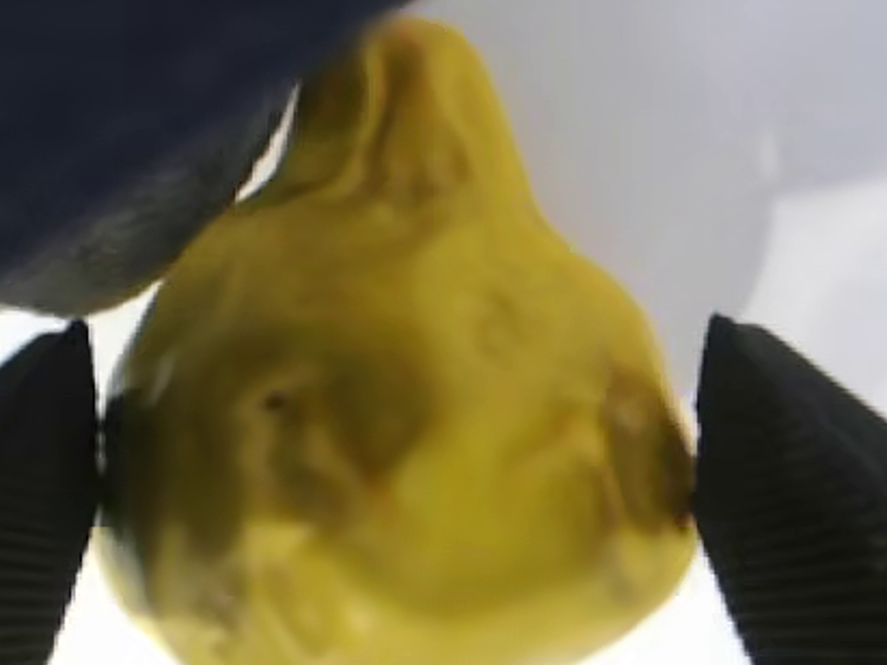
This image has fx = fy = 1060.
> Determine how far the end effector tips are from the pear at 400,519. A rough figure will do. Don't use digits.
eighteen millimetres
